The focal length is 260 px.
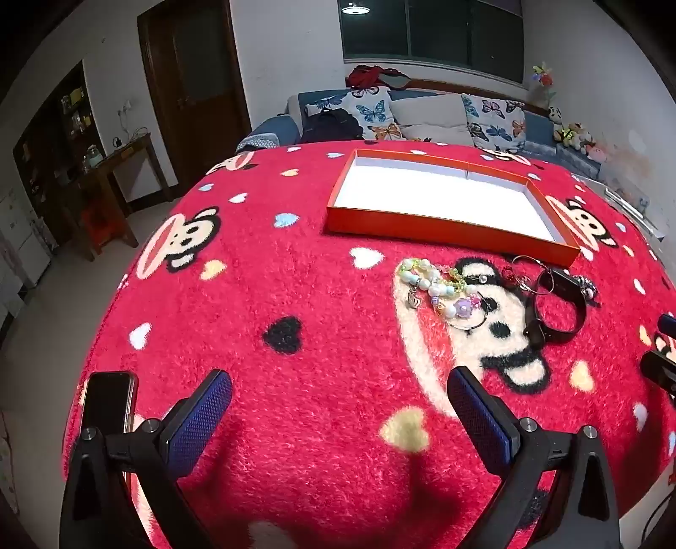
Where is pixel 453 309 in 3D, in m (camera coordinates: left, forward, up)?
(-0.090, 0.189, -0.012)

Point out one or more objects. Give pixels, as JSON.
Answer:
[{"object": "dark multicoloured bead bracelet", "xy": [587, 287]}, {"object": "pastel bead bracelet", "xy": [431, 283]}, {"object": "black band", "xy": [558, 313]}, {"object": "wooden side table", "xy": [105, 187]}, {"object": "phone", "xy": [108, 401]}]

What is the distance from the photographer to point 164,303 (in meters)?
0.223

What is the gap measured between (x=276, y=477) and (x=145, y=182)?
9.499 ft

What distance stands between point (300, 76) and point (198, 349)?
207.7 centimetres

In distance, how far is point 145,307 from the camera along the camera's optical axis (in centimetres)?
22.3

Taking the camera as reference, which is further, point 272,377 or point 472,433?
point 272,377

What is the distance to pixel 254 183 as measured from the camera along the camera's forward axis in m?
0.389

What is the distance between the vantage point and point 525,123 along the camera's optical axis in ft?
4.524

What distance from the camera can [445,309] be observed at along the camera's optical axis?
192 mm

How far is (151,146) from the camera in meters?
1.639

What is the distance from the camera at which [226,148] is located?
184.5 cm

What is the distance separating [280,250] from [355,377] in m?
0.154

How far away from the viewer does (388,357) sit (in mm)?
172

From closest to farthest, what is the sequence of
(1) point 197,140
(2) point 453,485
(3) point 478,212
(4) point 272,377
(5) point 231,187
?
(2) point 453,485 < (4) point 272,377 < (3) point 478,212 < (5) point 231,187 < (1) point 197,140

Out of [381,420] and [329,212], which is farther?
[329,212]

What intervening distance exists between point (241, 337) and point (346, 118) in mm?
1560

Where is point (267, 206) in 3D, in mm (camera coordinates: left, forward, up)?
(96, 326, 117)
